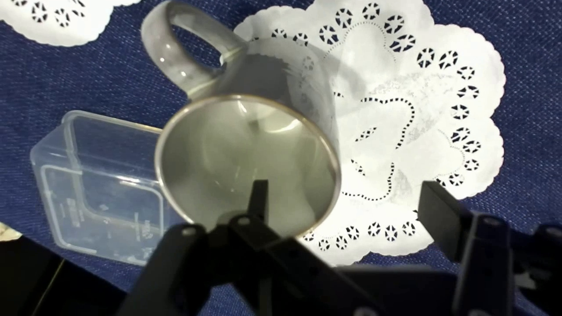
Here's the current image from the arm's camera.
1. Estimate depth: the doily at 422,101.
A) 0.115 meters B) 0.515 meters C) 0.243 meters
C)
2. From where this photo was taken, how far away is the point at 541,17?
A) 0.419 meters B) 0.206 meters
B)
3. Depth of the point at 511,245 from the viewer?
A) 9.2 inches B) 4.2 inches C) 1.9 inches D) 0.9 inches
B)
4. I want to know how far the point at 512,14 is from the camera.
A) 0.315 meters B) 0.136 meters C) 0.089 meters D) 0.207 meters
D)
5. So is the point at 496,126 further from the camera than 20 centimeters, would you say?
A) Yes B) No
A)
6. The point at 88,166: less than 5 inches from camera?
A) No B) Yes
A)
